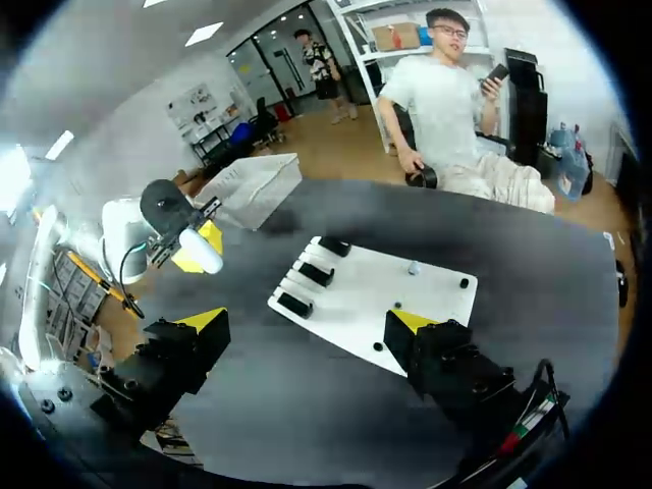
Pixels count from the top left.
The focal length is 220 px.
How far off is the point at x=341, y=351 from whoever took this picture?
=> Approximately 25.8 centimeters
Find the distance between the point at x=312, y=93 and the camera.
=> Approximately 367.0 centimeters
Work out how far the point at x=376, y=137 is from the camera's viewpoint.
=> Approximately 224.4 centimeters
The point at x=210, y=103 to the point at x=334, y=212, how far?
=> Approximately 476.0 centimeters
Estimate the camera's range to the point at x=334, y=212.
=> Approximately 45.6 centimeters
